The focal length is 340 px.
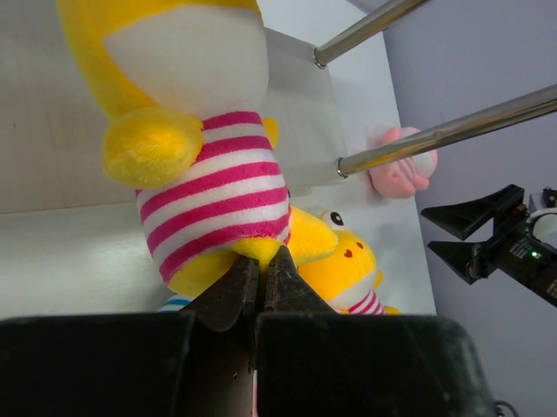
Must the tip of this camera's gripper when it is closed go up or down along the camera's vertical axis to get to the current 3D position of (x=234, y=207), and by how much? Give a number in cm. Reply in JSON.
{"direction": "up", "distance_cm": 1.8}

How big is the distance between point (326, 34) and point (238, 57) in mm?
572

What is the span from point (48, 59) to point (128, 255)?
0.169m

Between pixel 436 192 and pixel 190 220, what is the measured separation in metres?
0.762

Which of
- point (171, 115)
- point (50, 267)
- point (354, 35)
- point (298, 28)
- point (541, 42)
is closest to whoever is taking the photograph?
point (171, 115)

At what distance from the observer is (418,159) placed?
623mm

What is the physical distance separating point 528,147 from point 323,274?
528 millimetres

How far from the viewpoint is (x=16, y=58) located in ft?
0.741

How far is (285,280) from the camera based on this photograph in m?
0.099

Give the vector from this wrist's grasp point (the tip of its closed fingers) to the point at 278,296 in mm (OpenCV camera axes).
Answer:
(5, 5, -63)

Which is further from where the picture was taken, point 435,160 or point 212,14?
point 435,160

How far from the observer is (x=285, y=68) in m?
0.419

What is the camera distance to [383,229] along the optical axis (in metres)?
0.637

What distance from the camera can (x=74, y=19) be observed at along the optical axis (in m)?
0.113

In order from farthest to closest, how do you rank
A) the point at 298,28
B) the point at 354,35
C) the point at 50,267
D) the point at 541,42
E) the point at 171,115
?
the point at 541,42 > the point at 298,28 > the point at 354,35 > the point at 50,267 > the point at 171,115

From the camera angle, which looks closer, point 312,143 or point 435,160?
point 312,143

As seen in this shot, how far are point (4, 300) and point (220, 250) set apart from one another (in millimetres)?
227

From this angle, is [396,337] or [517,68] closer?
[396,337]

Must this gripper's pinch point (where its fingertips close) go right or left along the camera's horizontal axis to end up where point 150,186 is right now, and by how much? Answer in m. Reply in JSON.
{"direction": "left", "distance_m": 0.042}

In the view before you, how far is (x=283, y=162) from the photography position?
0.387 metres

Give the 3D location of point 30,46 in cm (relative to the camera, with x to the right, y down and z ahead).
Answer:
(-17.2, -11.5, 23.3)

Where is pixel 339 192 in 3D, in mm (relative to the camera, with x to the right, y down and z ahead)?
(97, -35, 563)

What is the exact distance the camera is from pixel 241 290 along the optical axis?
0.091 meters

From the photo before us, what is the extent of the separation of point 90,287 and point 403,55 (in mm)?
834

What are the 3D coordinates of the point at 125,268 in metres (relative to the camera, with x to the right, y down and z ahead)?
(-0.143, 0.051, 0.311)

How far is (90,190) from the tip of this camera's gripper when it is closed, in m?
0.165

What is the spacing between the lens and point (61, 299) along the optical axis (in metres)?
0.273
